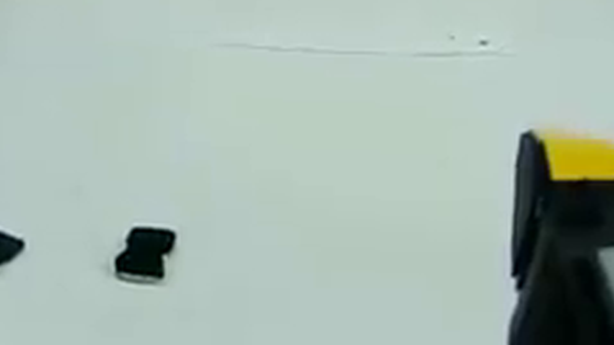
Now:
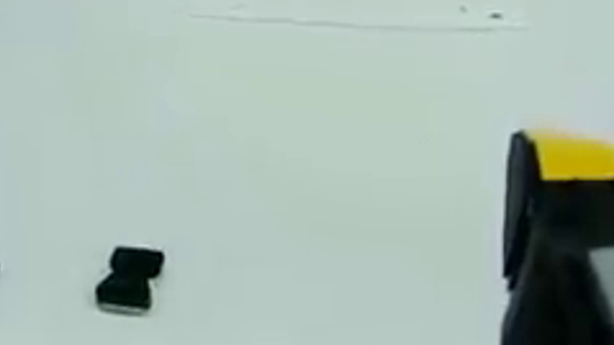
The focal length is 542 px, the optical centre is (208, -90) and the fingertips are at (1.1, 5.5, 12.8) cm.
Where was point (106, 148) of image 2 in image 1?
[120, 151]
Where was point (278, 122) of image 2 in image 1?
[281, 132]
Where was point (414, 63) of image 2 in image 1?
[411, 82]
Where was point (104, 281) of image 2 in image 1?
[121, 255]
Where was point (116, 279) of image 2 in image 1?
[132, 255]
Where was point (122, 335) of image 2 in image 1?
[134, 310]
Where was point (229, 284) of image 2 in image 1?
[235, 263]
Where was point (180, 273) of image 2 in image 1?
[190, 256]
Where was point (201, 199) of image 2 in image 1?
[210, 202]
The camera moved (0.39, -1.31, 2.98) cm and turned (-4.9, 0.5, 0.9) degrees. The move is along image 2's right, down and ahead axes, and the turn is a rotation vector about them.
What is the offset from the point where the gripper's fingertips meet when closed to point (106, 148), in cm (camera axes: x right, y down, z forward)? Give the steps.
Same point in image 1: (120, 151)
Lens distortion: noticeable, but triangulation still works here
With the camera's turn undone = (120, 151) rotated by (4.9, -0.5, -0.9) degrees = (121, 99)
Parallax in y = 99 − 148 = -49 px
Pixels from centre = 99 − (-90) = 189 px
Depth = (focal length × move down − pixels from centre × move ahead) ÷ parallax = (542 × (-1.31) − 189 × 2.98) ÷ (-49) = (-710.02 − 563.22) ÷ (-49) = -1273.24 ÷ (-49) = 26.0 cm
Right of the camera ≈ -5.3 cm
Down from the camera ≈ 12.4 cm
Offset = (right, down, depth) − fingertips = (-5.3, 12.4, 26.0) − (1.1, 5.5, 12.8) = (-6.4, 6.9, 13.2) cm
Is that point where the fingertips would close? no
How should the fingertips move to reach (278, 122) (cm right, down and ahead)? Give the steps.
Same point in image 1: (281, 132)
Lens distortion: noticeable, but triangulation still works here
With the camera's turn undone = (281, 132) rotated by (4.9, -0.5, -0.9) degrees = (277, 78)
Parallax in y = 78 − 122 = -44 px
Pixels from centre = 78 − (-90) = 168 px
Depth = (focal length × move down − pixels from centre × move ahead) ÷ parallax = (542 × (-1.31) − 168 × 2.98) ÷ (-44) = (-710.02 − 500.64) ÷ (-44) = -1210.66 ÷ (-44) = 27.5 cm
Right of the camera ≈ 3.8 cm
Down from the camera ≈ 11.5 cm
Offset = (right, down, depth) − fingertips = (3.8, 11.5, 27.5) − (1.1, 5.5, 12.8) = (2.7, 6.0, 14.7) cm
Is that point where the fingertips would close? no
